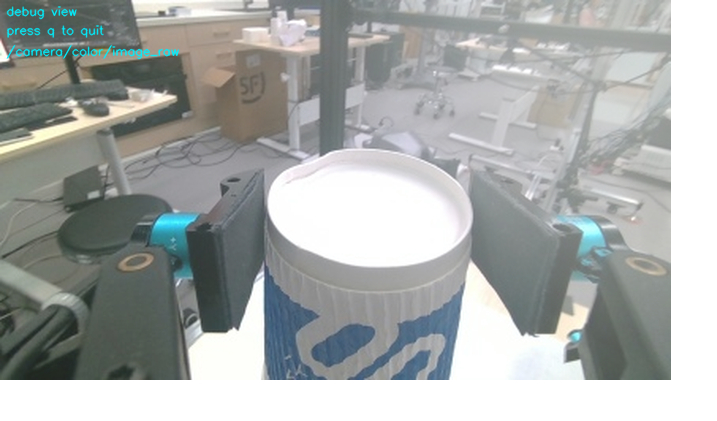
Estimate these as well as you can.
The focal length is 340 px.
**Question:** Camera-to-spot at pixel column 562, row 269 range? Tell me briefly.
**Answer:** Close to 0.07 metres.

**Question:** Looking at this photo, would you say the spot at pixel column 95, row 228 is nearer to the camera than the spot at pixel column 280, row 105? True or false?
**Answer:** True

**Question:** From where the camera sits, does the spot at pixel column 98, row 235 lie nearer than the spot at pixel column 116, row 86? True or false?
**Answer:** True

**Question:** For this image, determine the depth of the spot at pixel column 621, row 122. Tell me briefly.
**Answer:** 3.26 metres or so.

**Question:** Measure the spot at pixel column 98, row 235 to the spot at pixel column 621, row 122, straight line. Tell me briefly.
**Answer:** Close to 4.18 metres.

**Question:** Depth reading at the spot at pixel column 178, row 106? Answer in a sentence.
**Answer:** The depth is 2.52 metres.

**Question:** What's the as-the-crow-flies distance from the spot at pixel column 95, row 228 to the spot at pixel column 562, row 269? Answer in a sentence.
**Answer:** The distance is about 1.23 metres.

